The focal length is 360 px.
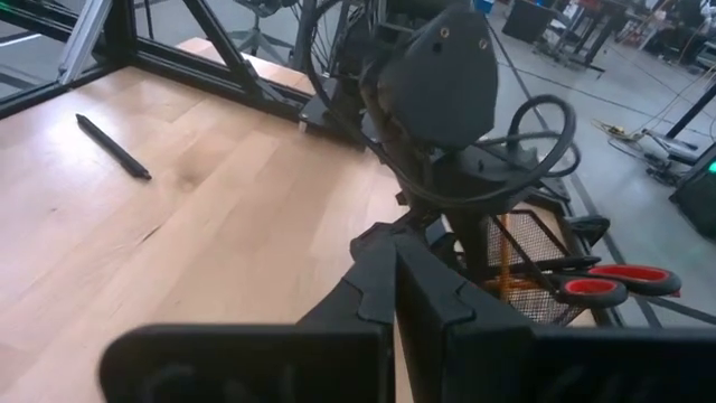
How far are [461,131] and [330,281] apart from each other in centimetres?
20.2

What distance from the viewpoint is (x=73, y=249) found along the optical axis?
12.16 inches

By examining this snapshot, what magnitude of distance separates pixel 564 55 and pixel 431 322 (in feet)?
20.14

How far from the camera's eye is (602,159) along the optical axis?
125.18 inches

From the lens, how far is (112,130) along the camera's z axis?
439mm

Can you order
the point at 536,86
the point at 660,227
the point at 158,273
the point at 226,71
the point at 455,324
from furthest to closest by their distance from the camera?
the point at 536,86
the point at 660,227
the point at 226,71
the point at 158,273
the point at 455,324

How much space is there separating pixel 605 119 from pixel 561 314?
442.2 cm

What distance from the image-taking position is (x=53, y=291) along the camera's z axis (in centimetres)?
27.8

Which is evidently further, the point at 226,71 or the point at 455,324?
the point at 226,71

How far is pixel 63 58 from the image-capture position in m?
0.48

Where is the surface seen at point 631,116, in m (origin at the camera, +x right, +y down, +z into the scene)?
(3.085, -0.930, 4.057)

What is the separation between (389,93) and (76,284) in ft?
0.93

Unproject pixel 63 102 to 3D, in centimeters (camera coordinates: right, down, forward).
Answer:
(-36.9, -12.3, 45.5)

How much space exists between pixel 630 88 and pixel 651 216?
356.3 centimetres

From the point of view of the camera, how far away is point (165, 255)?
328mm

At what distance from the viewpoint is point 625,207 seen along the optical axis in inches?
102.96

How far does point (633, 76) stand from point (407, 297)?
6393 mm

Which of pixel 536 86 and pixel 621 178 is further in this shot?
pixel 536 86

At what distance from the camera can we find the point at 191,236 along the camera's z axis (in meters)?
0.35

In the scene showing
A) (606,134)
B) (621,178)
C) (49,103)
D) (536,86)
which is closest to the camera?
(49,103)

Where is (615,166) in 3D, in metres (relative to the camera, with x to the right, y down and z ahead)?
(2.257, -0.293, 3.150)

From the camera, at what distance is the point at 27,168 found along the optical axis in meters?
0.36
